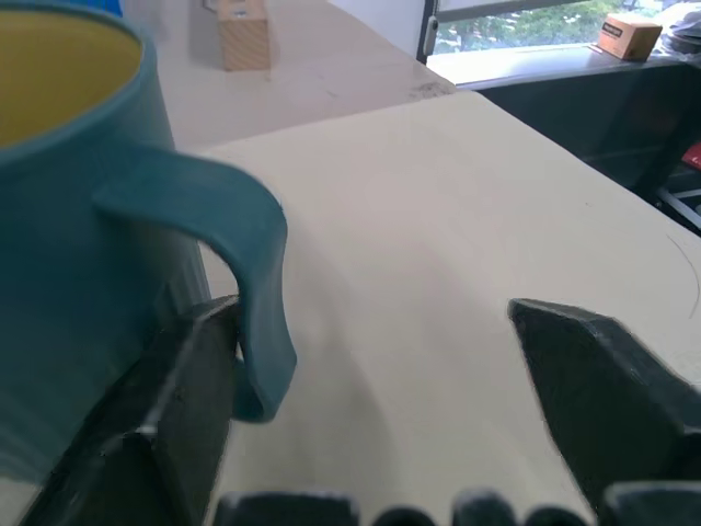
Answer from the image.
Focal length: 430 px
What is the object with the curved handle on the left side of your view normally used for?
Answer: It is normally used for holding drinks such as coffee or tea.
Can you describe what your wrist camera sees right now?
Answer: A teal mug with a yellow inside is close up on the left, with its handle beside one of my dark gripper fingers, and my other finger is on the right. Below is a pale tabletop, with a light wooden block farther back. In the background there is a window with greenery outside and a small brown box on the ledge.
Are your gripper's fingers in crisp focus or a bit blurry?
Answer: A bit blurry.
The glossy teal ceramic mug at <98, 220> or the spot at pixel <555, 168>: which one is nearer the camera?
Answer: The glossy teal ceramic mug at <98, 220>.
